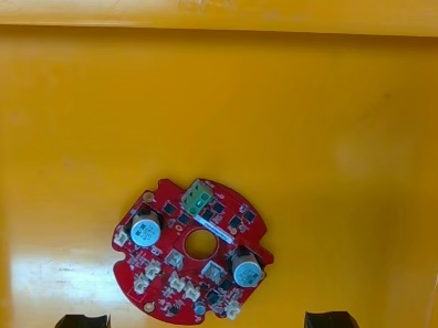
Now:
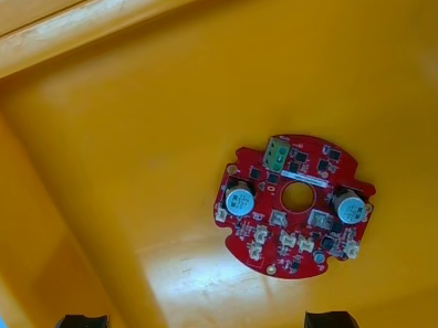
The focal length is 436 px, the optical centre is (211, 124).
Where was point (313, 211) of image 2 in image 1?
[210, 262]
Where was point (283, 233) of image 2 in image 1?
[174, 275]
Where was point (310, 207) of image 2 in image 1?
[208, 257]
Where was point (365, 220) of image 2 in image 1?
[255, 286]
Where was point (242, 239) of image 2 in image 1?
[132, 268]
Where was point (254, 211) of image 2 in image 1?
[155, 245]
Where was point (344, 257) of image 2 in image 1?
[222, 315]
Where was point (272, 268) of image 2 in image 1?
[150, 306]
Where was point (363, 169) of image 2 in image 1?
[269, 237]
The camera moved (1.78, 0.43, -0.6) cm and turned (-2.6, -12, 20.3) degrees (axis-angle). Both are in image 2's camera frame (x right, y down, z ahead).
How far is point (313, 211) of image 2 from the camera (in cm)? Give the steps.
Same point in image 1: (210, 262)
Lens distortion: small
With the camera's turn undone = (210, 262) rotated by (2.6, 12, -20.3) degrees = (346, 220)
Disparity in x = 346 - 313 = 33 px
Pixels from centre = 346 - 211 = 135 px
Depth = (focal length · move right - pixels from centre · move ahead) / disparity = (436 · 1.78 - 135 · (-0.6)) / 33 = (776.08 - (-81)) / 33 = 857.08 / 33 = 26.0 cm
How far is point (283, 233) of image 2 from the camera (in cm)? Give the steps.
Same point in image 1: (174, 275)
Lens distortion: small
With the camera's turn undone = (174, 275) rotated by (2.6, 12, -20.3) degrees = (315, 243)
Disparity in x = 315 - 283 = 32 px
Pixels from centre = 315 - 211 = 104 px
Depth = (focal length · move right - pixels from centre · move ahead) / disparity = (436 · 1.78 - 104 · (-0.6)) / 32 = (776.08 - (-62.4)) / 32 = 838.48 / 32 = 26.2 cm
